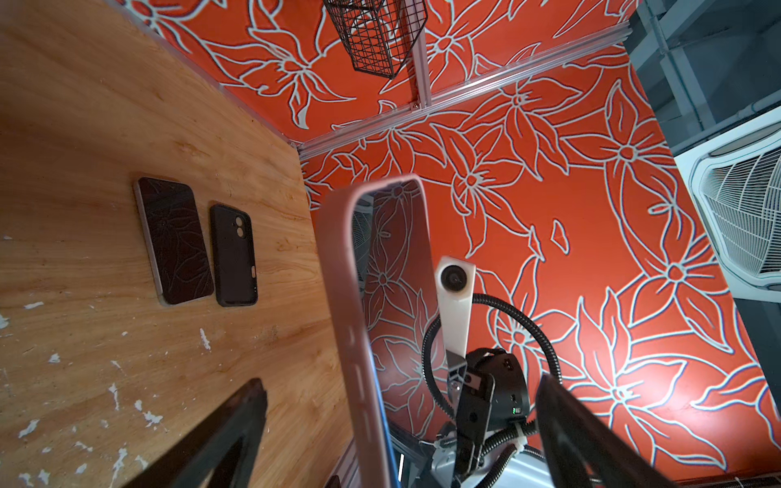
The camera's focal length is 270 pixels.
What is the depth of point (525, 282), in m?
0.711
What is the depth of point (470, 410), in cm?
20.8
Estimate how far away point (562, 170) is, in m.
0.720
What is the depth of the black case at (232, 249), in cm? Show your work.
Physical span ≈ 15.1 cm
Endpoints: (229, 207), (237, 306)
Span in the image = sqrt((237 - 229)^2 + (306 - 207)^2) = 99 px
Distance = focal length * physical span / span in the image = 270 * 15.1 / 99 = 41.2 cm
